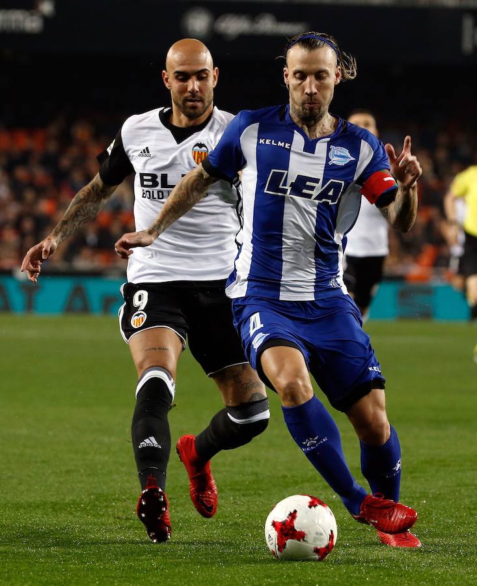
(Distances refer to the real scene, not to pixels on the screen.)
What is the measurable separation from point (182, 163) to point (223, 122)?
41 cm

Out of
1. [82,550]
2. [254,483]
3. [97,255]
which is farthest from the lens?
[97,255]

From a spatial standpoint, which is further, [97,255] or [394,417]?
[97,255]

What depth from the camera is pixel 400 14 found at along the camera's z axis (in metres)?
46.0

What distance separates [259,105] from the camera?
53.2m

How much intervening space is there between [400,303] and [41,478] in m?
29.3

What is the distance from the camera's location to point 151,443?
30.0 feet

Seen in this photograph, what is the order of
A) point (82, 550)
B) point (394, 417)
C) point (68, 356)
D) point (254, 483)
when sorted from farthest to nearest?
point (68, 356)
point (394, 417)
point (254, 483)
point (82, 550)

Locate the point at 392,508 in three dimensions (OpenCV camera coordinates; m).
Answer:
(0.62, 0.87, 8.55)

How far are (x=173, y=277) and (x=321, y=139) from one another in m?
1.40

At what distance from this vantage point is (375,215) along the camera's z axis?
890 inches

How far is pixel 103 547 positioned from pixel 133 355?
138 centimetres

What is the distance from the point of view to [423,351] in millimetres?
28562

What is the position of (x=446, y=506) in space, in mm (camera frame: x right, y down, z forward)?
(1038, 1065, 10523)

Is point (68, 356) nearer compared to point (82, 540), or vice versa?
point (82, 540)

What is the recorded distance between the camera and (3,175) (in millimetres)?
46750

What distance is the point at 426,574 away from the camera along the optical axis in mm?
7684

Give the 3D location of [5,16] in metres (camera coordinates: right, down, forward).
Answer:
(-4.83, -5.73, 43.69)

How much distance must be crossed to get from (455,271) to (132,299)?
19.1 meters

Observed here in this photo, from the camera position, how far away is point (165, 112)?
10781mm

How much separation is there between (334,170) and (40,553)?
211 centimetres

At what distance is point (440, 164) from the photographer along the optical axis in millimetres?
50531

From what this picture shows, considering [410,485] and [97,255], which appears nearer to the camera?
[410,485]
